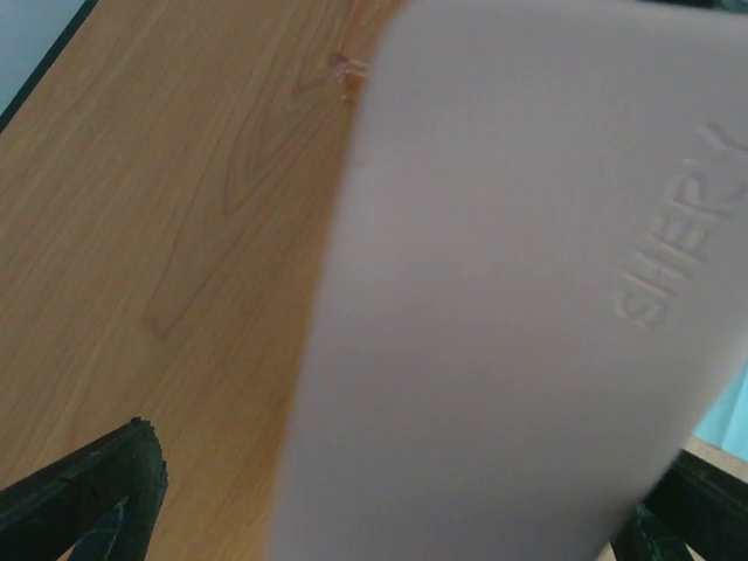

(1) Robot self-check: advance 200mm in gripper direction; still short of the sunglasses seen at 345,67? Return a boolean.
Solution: True
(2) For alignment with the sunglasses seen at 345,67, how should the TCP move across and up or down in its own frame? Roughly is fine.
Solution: 22mm to the left and 75mm up.
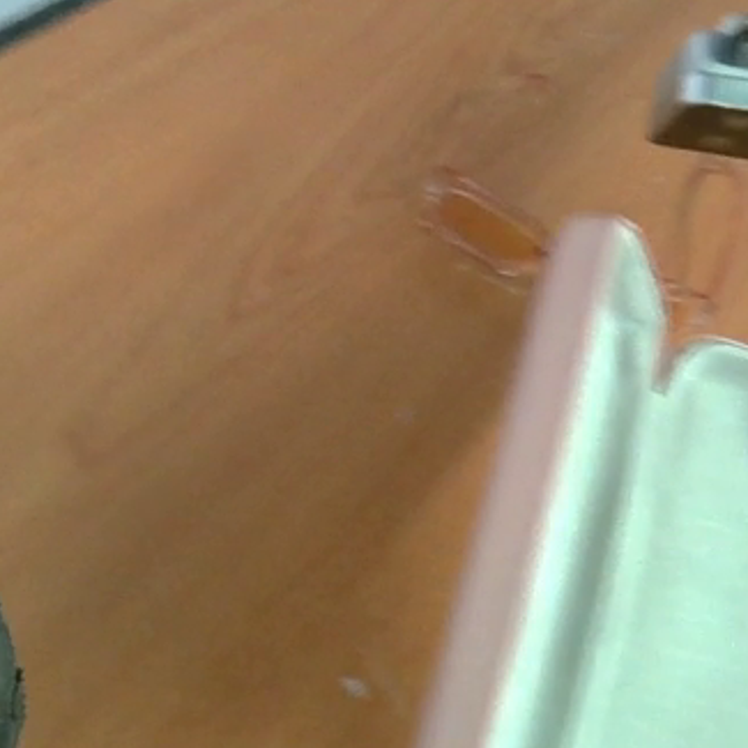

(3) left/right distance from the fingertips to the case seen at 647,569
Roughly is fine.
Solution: 63mm to the right to line up with the case seen at 647,569.
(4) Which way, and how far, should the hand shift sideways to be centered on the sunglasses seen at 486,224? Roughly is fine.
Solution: Estimate: 46mm to the right.
